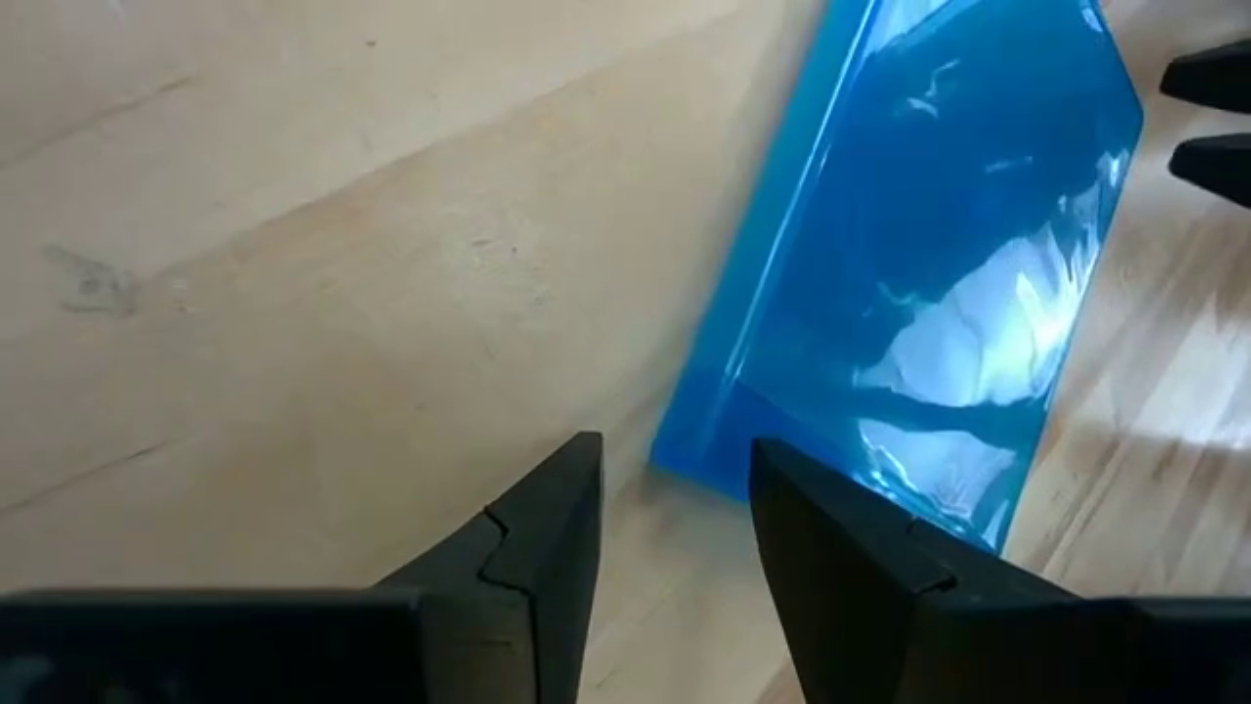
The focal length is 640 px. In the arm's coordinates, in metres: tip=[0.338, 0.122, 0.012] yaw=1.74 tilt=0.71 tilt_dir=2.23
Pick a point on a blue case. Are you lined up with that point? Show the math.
Blue case: at (892, 315)
Where the gripper would land if it went straight down: (652, 459)
Error right in the picture ≈ 0.067 m
Error up in the picture ≈ 0.027 m
Picture right, in the arm's axes = (cos(yaw), sin(yaw)) = (cos(1.74), sin(1.74)) = (-0.168, 0.986)
Picture up, in the arm's axes = (-sin(yaw), cos(yaw)) = (-0.986, -0.168)
Move = error right × picture right + error up × picture up = 0.067 × (-0.168, 0.986) + 0.027 × (-0.986, -0.168) = (-0.038, 0.062) m
New position = tip + move = (0.338, 0.122) + (-0.038, 0.062) = (0.300, 0.184) m
Length of the move = √((-0.038)² + 0.062²) = 0.073 m
Lined up (within 0.02 m)? 0.073 ≥ 0.02, so no
